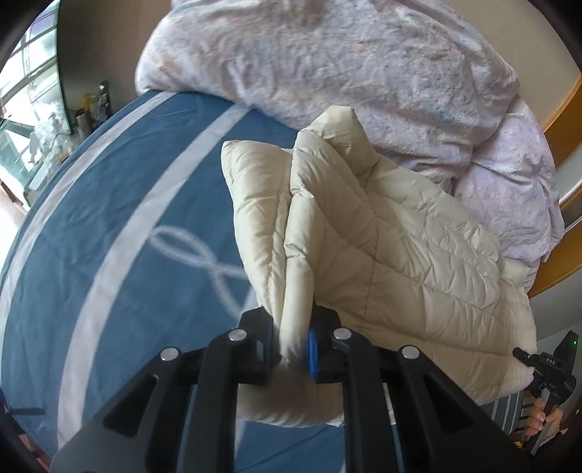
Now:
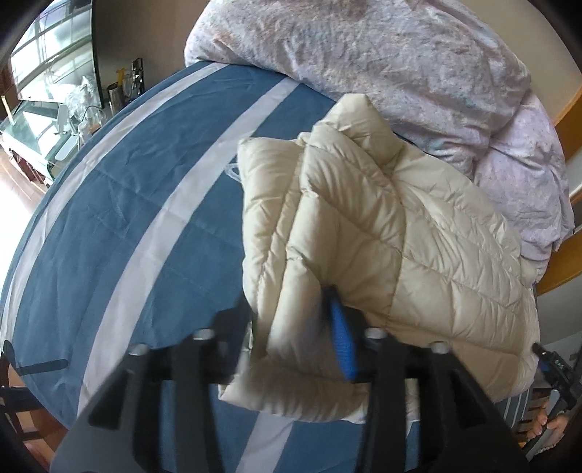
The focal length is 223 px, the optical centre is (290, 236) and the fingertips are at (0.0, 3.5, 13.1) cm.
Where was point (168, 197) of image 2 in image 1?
[98, 270]
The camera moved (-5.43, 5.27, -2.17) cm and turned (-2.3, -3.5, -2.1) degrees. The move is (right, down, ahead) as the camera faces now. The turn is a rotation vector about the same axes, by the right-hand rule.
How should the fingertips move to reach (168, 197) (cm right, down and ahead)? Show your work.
Same point in image 1: (98, 270)
Lens distortion: too large to triangulate
Depth ≈ 17.0 cm
Right of the camera ≈ -10.6 cm
Down from the camera ≈ -3.4 cm
Offset = (right, down, depth) − fingertips = (-10.6, -3.4, 17.0) − (0.0, 3.5, 13.1) = (-10.6, -6.9, 3.9) cm
Would the fingertips close on that exact spot? no
